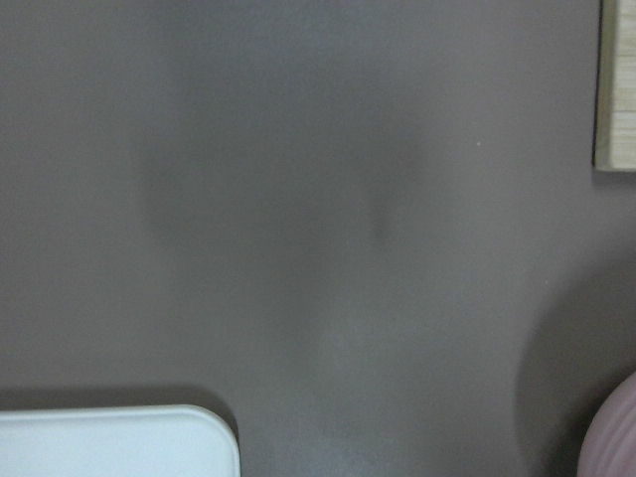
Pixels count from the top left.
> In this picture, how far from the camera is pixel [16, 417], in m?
0.285 meters.
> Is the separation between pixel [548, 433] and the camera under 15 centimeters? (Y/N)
N.
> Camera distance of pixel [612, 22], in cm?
25.9 centimeters.
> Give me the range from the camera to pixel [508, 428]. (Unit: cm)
29.6 centimeters.
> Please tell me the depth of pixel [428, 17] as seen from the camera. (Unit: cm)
26.7 centimeters.
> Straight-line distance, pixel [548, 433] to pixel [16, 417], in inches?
13.3 inches.
